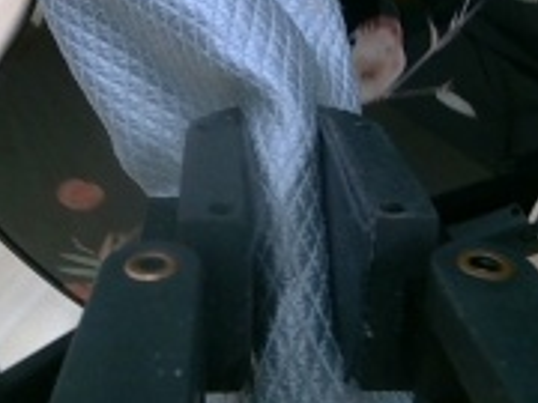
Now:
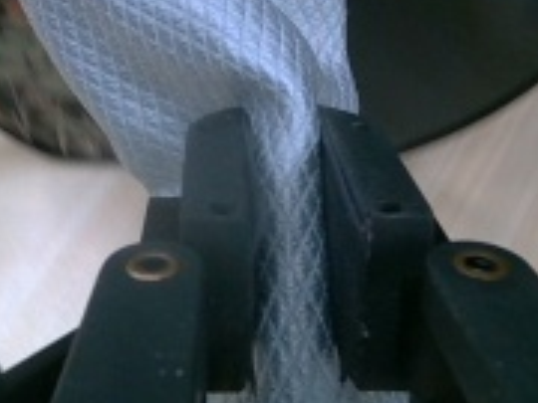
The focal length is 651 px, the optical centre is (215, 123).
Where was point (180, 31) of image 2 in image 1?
moved
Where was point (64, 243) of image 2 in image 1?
out of view
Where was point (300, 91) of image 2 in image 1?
moved
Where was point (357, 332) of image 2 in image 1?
on the gripper
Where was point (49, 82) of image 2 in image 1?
hidden
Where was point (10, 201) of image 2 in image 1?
hidden
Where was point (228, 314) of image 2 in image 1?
on the gripper
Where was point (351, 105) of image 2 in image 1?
on the gripper
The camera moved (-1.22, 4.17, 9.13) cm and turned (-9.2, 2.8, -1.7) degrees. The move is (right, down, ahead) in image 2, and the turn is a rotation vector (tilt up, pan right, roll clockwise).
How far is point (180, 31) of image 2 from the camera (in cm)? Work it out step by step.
Match in image 1: it moved, so can't triangulate
Estimated depth ≈ 9.5 cm
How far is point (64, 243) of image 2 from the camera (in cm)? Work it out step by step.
Match in image 1: out of view, so can't triangulate
Estimated depth ≈ 20.7 cm
